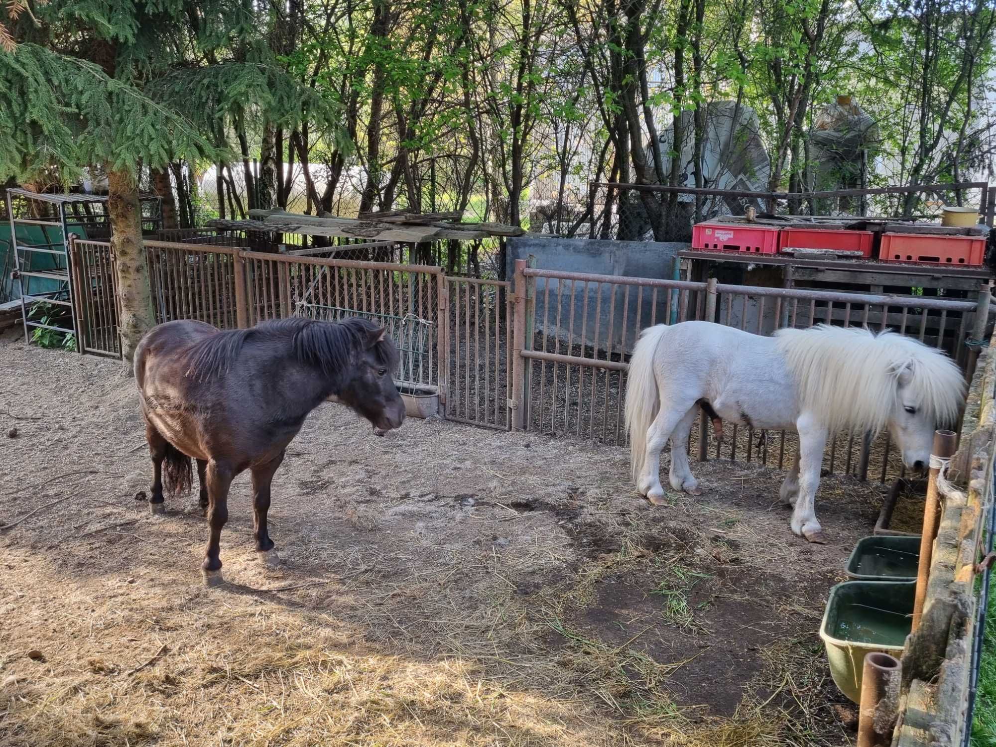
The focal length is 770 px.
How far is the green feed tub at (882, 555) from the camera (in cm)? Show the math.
Edge pixels: (845, 562), (918, 563)
Actual size ≈ 36.7 cm
Apparent size = √((918 - 845)² + (563 - 562)²) = 73 px
Depth = focal length × actual size / apparent size = 770 × 36.7 / 73 = 387.1 cm
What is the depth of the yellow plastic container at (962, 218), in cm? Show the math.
Edge pixels: (941, 215), (979, 217)
Actual size ≈ 35.2 cm
Apparent size = √((979 - 941)² + (217 - 215)²) = 38 px
Depth = focal length × actual size / apparent size = 770 × 35.2 / 38 = 713.3 cm
